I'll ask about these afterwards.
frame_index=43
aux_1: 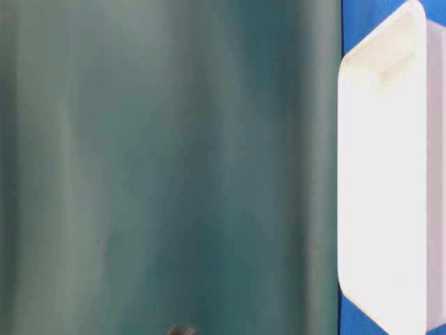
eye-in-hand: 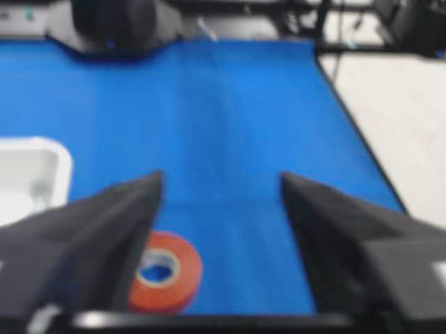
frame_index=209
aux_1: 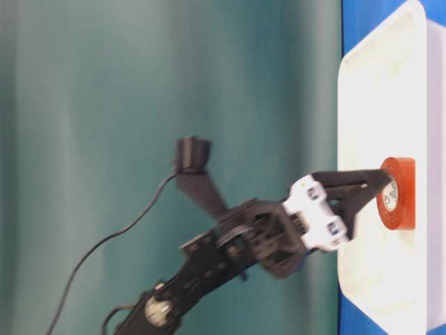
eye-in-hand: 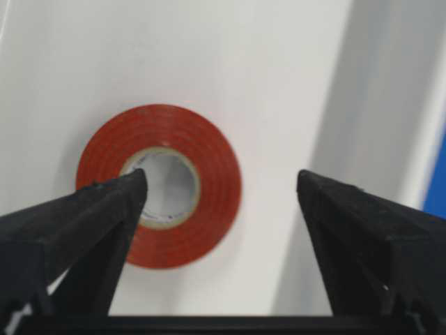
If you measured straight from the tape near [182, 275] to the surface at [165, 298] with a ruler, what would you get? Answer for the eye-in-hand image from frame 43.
That's roughly 1.0 in.
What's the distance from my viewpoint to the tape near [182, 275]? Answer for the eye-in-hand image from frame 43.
That's 14.6 in.
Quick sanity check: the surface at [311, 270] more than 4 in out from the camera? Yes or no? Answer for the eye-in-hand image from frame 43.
yes
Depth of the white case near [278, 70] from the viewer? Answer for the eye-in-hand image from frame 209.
It's about 8.7 in away.
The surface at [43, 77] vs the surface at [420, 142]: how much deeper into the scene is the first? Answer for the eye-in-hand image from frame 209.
Just about 1.9 in.
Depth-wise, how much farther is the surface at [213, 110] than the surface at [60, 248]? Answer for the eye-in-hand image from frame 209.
The surface at [213, 110] is farther by 4.8 in.
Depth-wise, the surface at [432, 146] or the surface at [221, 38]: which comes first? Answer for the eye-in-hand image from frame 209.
The surface at [432, 146].
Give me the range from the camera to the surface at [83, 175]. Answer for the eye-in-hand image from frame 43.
18.8 in or so.
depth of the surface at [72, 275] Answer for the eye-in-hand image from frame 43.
It's roughly 3.6 in from the lens.
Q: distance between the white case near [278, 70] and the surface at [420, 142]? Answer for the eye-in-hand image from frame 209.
roughly 3.0 in
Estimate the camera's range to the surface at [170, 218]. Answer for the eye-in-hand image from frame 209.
Maybe 8.5 in.
